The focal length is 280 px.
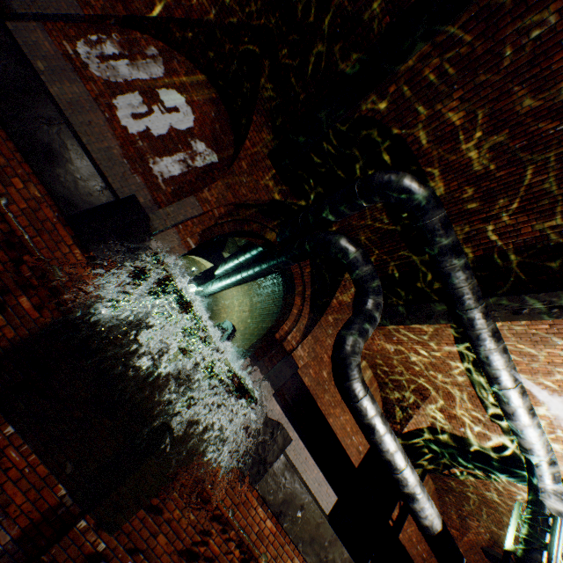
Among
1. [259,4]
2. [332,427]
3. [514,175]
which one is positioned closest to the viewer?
[514,175]

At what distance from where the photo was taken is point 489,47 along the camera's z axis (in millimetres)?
3994

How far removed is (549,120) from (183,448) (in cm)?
724

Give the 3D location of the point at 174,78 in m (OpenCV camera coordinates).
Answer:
(-2.89, -5.48, 7.60)

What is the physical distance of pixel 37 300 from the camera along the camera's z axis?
3588mm

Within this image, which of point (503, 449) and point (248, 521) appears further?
point (503, 449)

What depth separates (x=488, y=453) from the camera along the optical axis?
7.71 metres

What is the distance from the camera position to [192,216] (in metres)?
7.09

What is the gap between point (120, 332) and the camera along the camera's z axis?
13.8 ft

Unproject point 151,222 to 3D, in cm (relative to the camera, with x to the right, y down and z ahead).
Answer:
(-299, -137, 650)

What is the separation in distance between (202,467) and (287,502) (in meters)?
1.77

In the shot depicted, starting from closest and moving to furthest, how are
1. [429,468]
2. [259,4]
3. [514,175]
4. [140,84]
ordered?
[514,175] < [259,4] < [140,84] < [429,468]

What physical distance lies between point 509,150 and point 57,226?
691cm

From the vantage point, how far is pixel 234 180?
25.0ft

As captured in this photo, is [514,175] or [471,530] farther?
[471,530]

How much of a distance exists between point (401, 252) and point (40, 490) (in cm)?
743

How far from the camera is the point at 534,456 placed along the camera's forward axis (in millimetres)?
6281

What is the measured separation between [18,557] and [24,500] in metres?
0.60

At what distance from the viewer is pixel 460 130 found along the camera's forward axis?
4.82 meters

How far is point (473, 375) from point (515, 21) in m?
6.98

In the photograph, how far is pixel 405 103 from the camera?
5016mm

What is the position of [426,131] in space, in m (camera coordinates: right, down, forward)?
(2.63, -2.73, 5.12)
